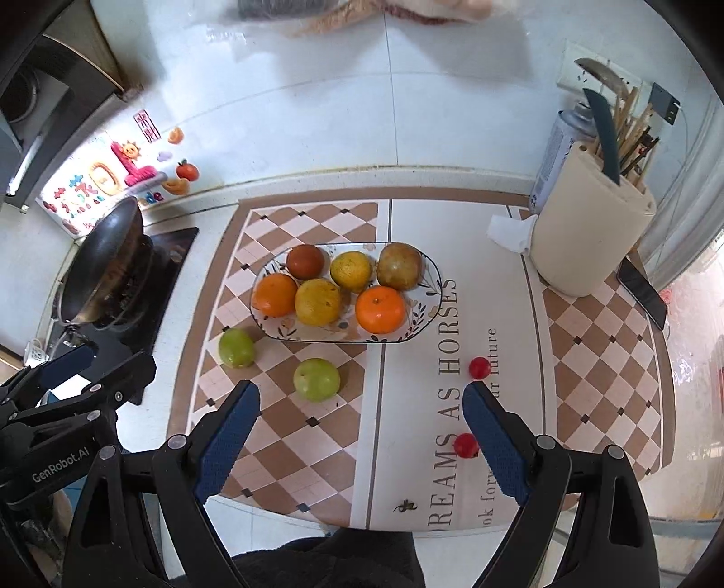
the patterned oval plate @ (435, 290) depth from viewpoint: 374 mm
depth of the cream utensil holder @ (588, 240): 268 mm
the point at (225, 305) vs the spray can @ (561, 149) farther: The point at (225, 305)
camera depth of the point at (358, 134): 417 mm
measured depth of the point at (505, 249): 415 mm
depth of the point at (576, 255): 299 mm
